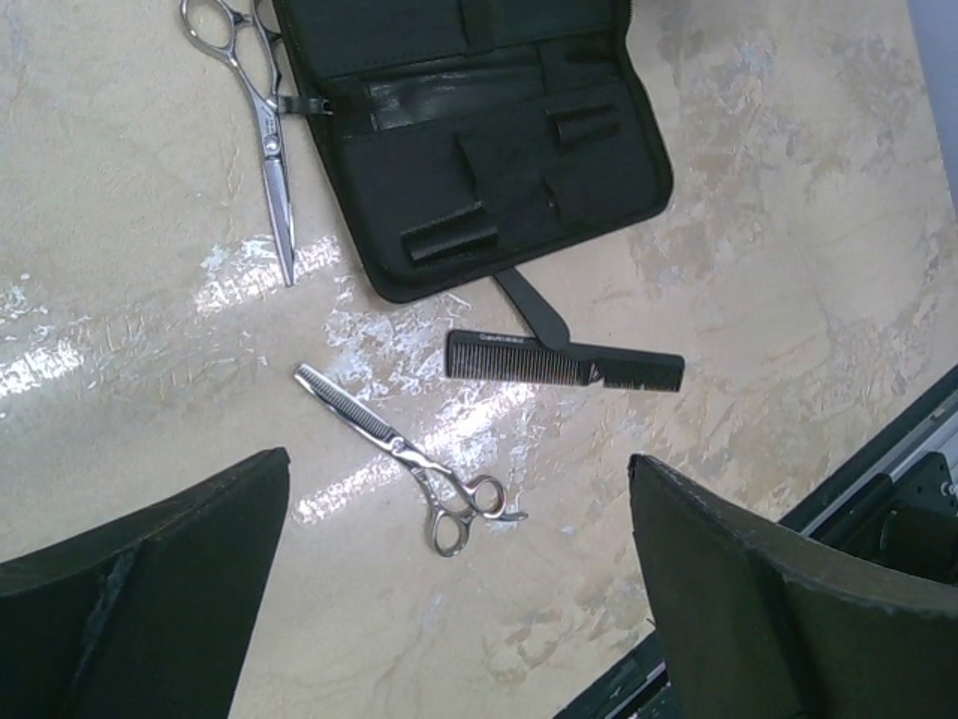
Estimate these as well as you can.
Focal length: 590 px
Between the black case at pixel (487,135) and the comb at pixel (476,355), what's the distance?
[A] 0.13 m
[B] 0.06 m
[A]

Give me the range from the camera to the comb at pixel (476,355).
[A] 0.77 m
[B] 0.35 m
[B]

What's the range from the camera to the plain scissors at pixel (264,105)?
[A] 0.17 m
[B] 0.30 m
[B]

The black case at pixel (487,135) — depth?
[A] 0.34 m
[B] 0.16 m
[A]

